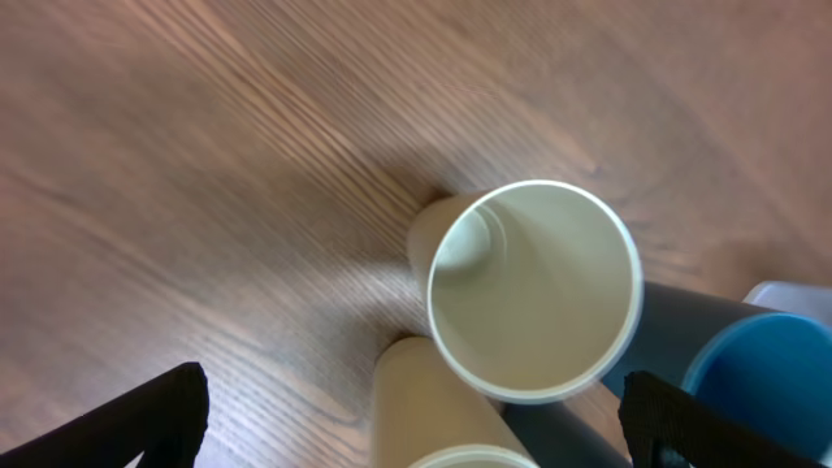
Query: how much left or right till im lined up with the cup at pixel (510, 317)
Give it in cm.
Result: right by 5.6
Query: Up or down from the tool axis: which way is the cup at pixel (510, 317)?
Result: down
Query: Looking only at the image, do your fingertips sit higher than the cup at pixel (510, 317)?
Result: no
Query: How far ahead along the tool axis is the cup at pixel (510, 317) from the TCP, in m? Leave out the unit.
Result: 0.137
